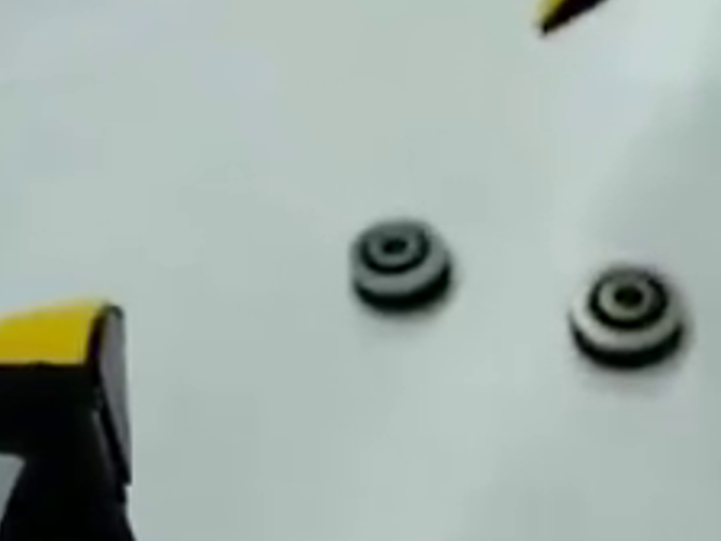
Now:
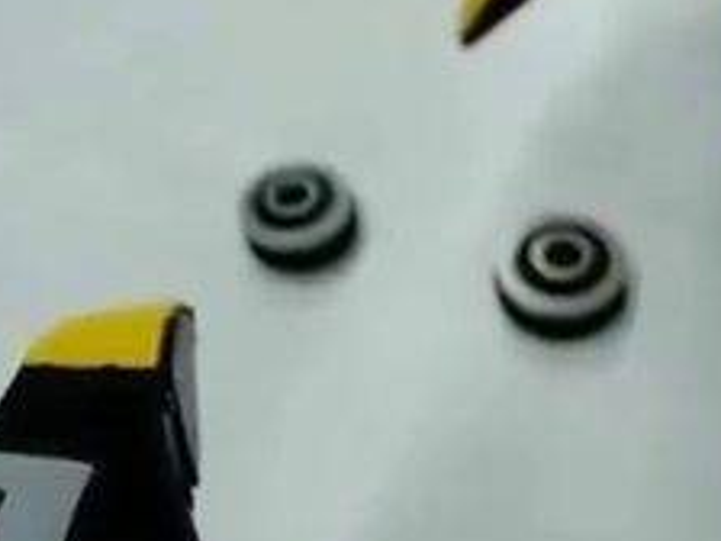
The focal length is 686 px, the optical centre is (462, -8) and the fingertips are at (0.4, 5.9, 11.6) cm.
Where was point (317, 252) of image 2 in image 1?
[414, 296]
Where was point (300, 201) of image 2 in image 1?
[401, 251]
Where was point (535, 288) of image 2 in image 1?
[605, 325]
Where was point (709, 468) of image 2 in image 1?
out of view
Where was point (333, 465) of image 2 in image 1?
[420, 477]
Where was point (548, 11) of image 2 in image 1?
[627, 57]
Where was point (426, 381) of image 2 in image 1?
[503, 410]
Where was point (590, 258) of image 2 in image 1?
[651, 301]
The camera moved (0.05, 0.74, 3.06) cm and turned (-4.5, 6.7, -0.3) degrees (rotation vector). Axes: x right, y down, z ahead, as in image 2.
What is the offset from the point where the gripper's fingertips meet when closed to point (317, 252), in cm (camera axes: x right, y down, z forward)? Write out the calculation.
Match in image 1: (414, 296)
Lens distortion: too large to triangulate
Depth ≈ 22.2 cm
Right of the camera ≈ -5.1 cm
Down from the camera ≈ 9.0 cm
Offset = (right, down, depth) − fingertips = (-5.1, 9.0, 22.2) − (0.4, 5.9, 11.6) = (-5.5, 3.1, 10.6) cm
Would closing now pinch that exact spot? no
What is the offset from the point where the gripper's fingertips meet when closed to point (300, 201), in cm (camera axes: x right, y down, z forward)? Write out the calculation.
Match in image 1: (401, 251)
Lens distortion: too large to triangulate
Depth ≈ 23.6 cm
Right of the camera ≈ -5.9 cm
Down from the camera ≈ 7.6 cm
Offset = (right, down, depth) − fingertips = (-5.9, 7.6, 23.6) − (0.4, 5.9, 11.6) = (-6.3, 1.7, 12.0) cm
Would closing now pinch that exact spot? no
